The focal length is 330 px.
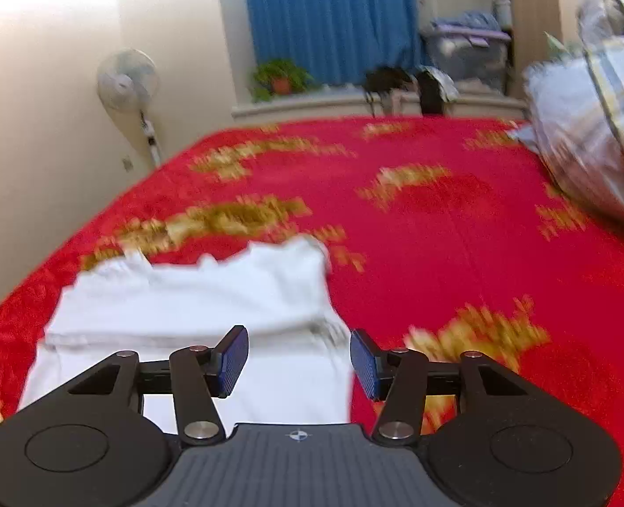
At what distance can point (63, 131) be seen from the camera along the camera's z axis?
1414mm

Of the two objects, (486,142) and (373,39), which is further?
(373,39)

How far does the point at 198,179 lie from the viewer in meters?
0.990

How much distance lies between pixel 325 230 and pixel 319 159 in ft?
1.535

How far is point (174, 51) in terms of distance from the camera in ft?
5.855

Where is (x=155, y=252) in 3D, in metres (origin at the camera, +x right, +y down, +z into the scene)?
(-0.322, -0.002, 0.629)

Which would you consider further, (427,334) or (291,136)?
(291,136)

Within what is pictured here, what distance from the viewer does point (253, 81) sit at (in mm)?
2212

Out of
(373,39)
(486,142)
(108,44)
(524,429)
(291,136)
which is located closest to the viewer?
(524,429)

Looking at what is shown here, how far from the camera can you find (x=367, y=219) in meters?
0.646

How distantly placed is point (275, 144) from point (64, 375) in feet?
3.549

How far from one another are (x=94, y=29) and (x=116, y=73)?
18.07 inches

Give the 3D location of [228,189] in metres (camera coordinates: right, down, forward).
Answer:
(-0.229, -0.177, 0.878)

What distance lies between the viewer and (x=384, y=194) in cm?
74.4

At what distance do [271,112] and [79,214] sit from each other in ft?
4.524

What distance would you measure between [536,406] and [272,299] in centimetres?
38.0

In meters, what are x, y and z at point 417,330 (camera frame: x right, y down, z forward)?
(0.132, 0.095, 0.389)

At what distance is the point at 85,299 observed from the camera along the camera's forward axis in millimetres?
462

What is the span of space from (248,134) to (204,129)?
852 mm

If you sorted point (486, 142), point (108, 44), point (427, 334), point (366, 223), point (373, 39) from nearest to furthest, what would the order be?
1. point (427, 334)
2. point (366, 223)
3. point (486, 142)
4. point (108, 44)
5. point (373, 39)

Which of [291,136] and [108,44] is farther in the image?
[108,44]

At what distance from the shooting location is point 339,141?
1.176 m

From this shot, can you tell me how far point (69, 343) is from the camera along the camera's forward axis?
0.383 meters
